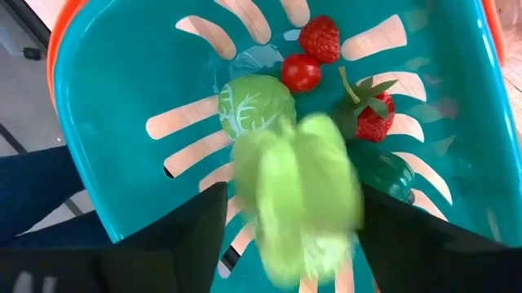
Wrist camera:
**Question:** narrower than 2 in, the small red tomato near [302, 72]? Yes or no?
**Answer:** yes

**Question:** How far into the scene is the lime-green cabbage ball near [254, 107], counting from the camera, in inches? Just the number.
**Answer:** 6.1

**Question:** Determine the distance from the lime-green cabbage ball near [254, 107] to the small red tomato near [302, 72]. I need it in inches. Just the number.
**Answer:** 1.4

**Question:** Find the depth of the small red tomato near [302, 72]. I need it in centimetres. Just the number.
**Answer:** 16.0

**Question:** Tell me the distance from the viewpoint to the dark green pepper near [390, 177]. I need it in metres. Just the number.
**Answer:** 0.146

